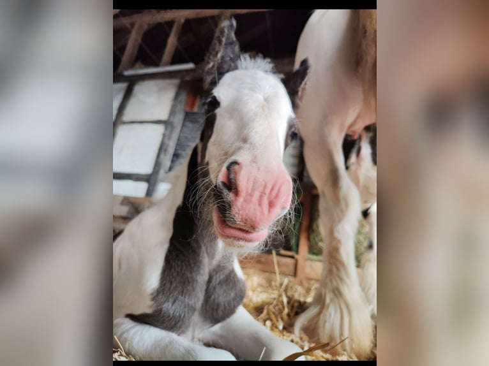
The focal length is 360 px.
Question: Checking: how far is the white horse at [341, 168] from my camera right now, in m? Format: JSON
Answer: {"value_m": 1.21}

